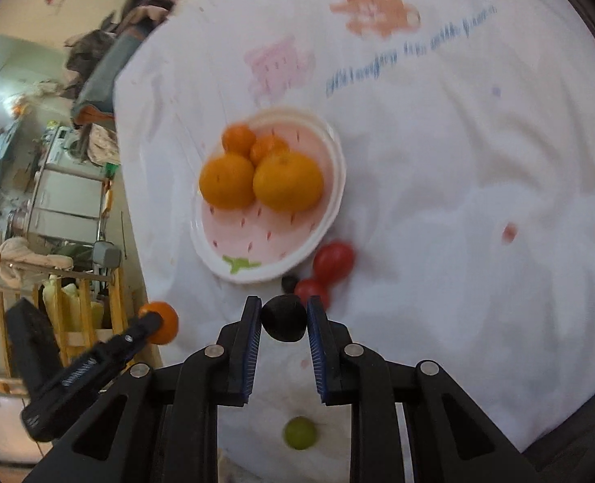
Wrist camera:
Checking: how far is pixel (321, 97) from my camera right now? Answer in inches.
9.7 inches
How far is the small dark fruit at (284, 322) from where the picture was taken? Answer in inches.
4.4 inches
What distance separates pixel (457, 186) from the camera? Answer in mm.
168 millimeters
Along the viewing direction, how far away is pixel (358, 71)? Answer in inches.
8.8 inches
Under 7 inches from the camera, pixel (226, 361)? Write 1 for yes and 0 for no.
1
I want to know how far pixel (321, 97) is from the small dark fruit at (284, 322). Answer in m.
0.242 meters
